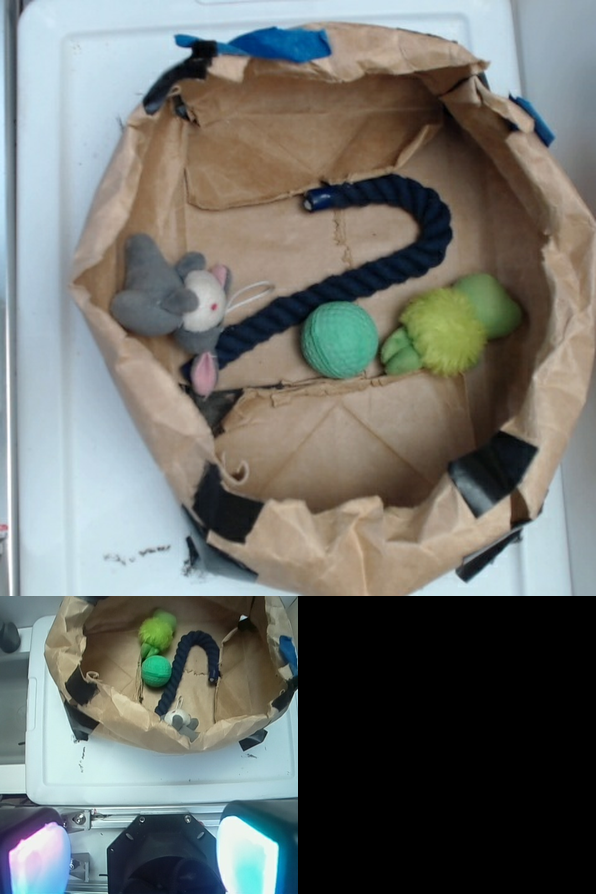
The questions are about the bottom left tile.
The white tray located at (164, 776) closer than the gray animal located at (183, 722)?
No
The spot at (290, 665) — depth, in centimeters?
19.2
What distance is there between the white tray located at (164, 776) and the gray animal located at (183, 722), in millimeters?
87
